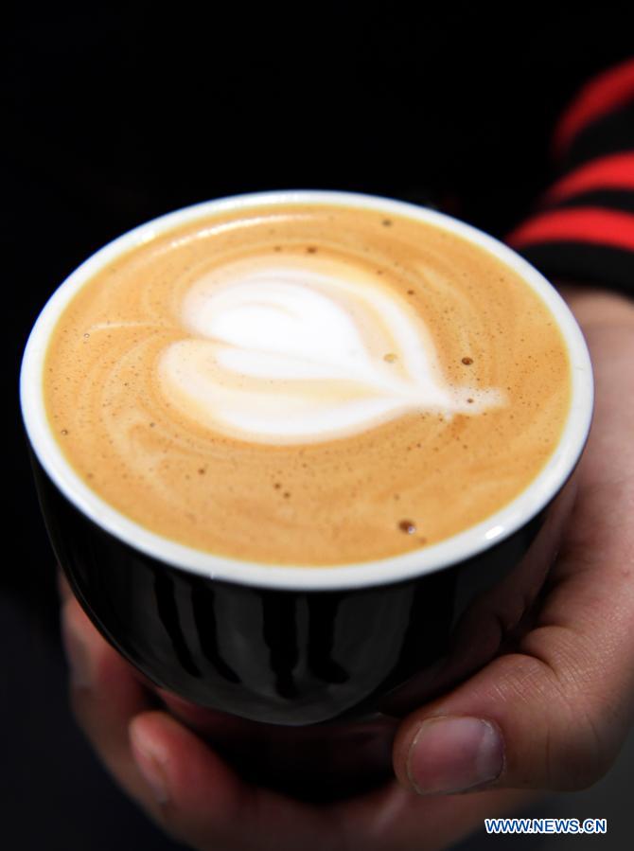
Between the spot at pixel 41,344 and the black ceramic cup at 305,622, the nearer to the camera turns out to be the black ceramic cup at 305,622.
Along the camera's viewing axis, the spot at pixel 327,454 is 242 mm out.
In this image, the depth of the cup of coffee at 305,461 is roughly 240 mm.
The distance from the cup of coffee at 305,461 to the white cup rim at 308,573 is 28 mm.
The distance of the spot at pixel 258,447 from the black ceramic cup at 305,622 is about 36 mm.
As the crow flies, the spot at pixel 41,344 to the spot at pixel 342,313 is 58 mm.
